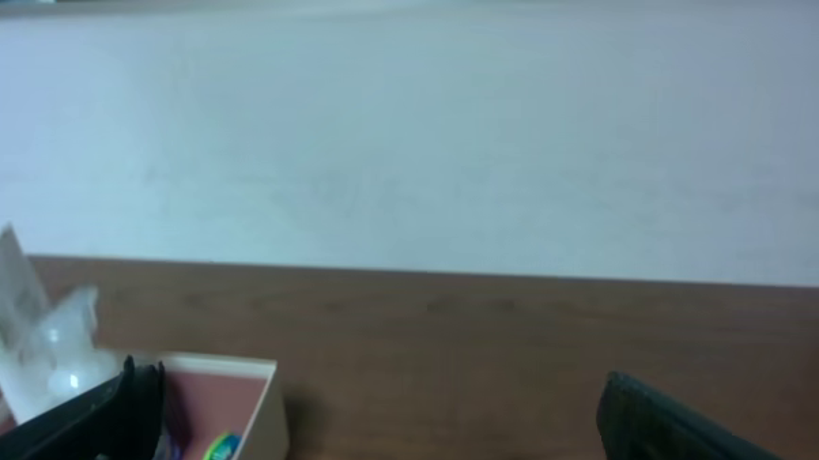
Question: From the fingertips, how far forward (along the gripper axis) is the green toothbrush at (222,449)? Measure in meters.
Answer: approximately 0.196 m

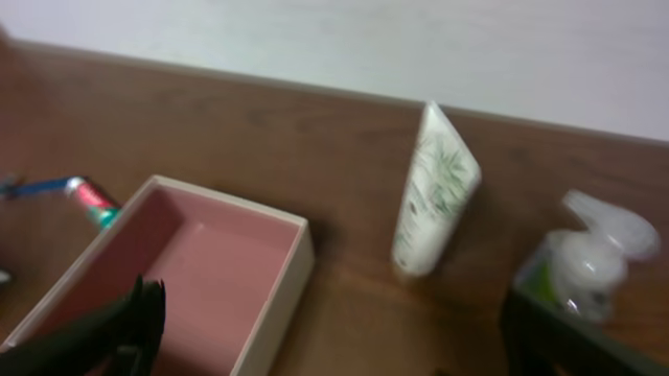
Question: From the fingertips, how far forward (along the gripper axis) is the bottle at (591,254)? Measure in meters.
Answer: approximately 0.131 m

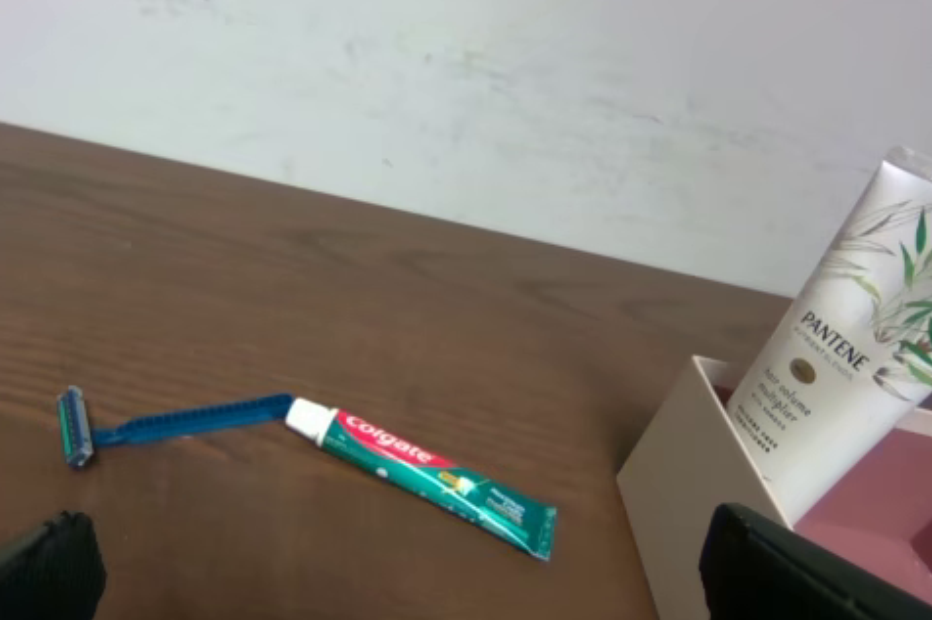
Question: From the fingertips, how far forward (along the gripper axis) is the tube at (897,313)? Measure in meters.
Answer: approximately 0.140 m

